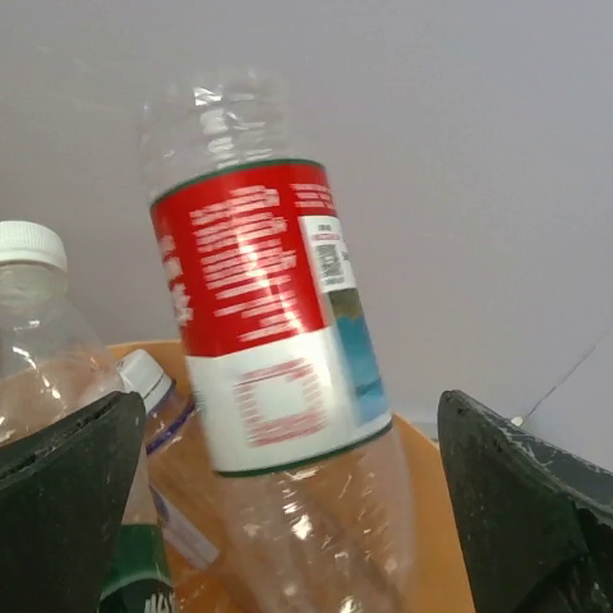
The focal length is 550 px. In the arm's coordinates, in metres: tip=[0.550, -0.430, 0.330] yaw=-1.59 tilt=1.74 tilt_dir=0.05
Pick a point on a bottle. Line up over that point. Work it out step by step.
Bottle: at (294, 411)
Going straight down, the gripper lands at: (253, 472)
Error right in the image: about 0.007 m
Error up in the image: about 0.013 m
Image right, in the arm's axes = (cos(yaw), sin(yaw)) = (cos(-1.59), sin(-1.59)) = (-0.019, -1.000)
Image up, in the arm's axes = (-sin(yaw), cos(yaw)) = (1.000, -0.019)
Move = error right * image right + error up * image up = 0.007 * (-0.019, -1.000) + 0.013 * (1.000, -0.019) = (0.013, -0.007) m
New position = tip + move = (0.550, -0.430) + (0.013, -0.007) = (0.563, -0.437) m
Distance to move = sqrt(0.013^2 + (-0.007)^2) = 0.015 m
Lined up before moving (within 0.02 m)? 0.015 < 0.02, so yes
